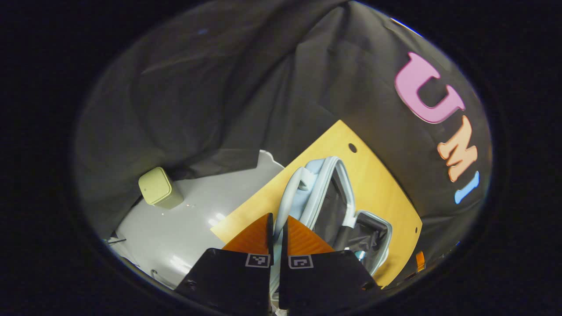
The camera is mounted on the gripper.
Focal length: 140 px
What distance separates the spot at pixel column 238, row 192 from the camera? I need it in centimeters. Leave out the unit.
97.4
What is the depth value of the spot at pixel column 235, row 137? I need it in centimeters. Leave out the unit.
81.4
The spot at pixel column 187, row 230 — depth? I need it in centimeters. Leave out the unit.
68.4
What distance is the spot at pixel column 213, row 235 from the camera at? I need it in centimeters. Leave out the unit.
73.9
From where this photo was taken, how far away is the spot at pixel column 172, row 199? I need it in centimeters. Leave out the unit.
62.8
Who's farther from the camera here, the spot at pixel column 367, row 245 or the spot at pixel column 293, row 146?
spot at pixel column 293, row 146
